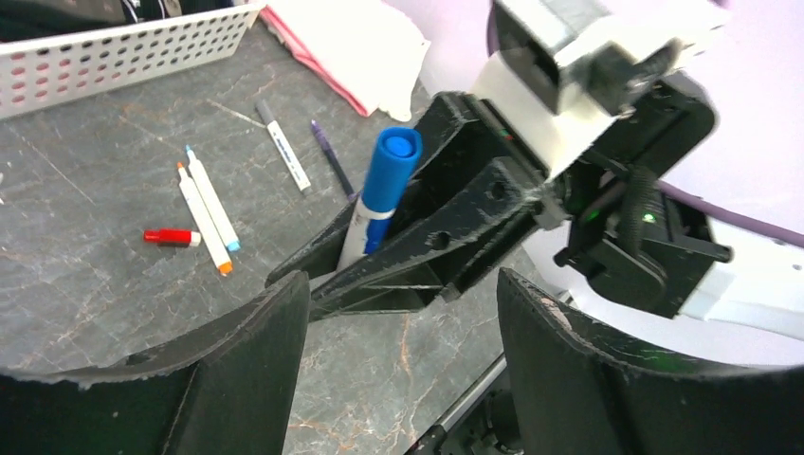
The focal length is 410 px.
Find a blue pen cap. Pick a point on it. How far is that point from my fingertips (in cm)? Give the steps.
Where the fingertips would meet: pixel (403, 280), depth: about 14.9 cm
Blue pen cap: pixel (397, 149), depth: about 14.1 cm
Forward = object depth - fingertip depth = 14.1 - 14.9 = -0.8 cm
Right of the fingertips: about -0.2 cm
Down from the fingertips: about -4.6 cm
Total distance = sqrt(forward^2 + right^2 + down^2) = sqrt((-0.8)^2 + (-0.2)^2 + (-4.6)^2) = 4.7 cm
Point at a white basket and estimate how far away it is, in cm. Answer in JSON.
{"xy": [63, 68], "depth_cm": 30.2}
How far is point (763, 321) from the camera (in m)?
0.247
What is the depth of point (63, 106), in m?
0.339
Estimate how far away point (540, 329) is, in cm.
9.9
